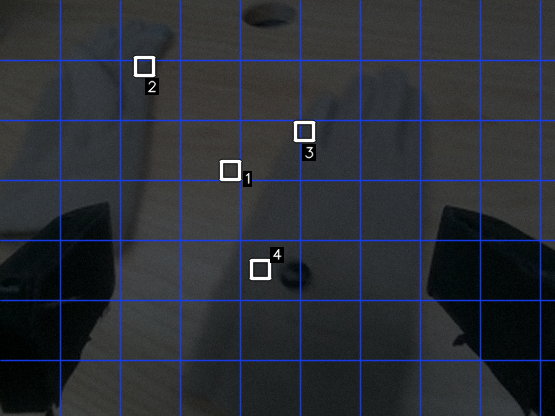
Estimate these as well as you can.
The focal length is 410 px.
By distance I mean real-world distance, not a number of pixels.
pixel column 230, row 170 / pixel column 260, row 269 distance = 81 millimeters.
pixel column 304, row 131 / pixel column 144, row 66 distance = 163 millimeters.
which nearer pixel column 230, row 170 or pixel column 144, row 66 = Pixel column 230, row 170.
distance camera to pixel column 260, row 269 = 191 millimeters.
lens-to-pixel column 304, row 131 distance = 248 millimeters.
